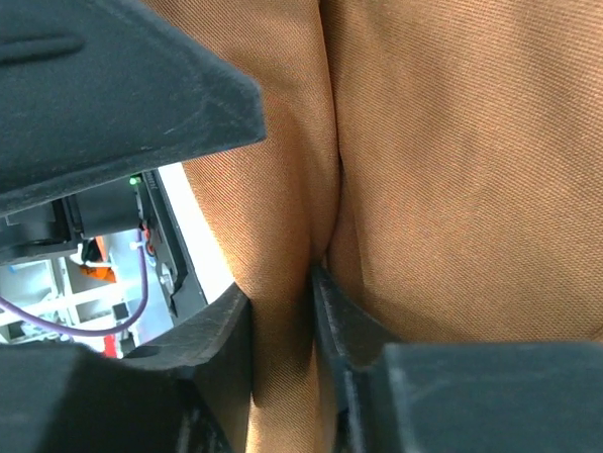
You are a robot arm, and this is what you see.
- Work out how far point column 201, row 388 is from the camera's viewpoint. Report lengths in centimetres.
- I'd estimate 6.5 cm.
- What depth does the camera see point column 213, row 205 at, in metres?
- 0.108 m from the camera.
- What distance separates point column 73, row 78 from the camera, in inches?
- Estimated at 2.6 in.
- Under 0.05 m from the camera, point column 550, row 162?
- no
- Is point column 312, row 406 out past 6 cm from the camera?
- yes
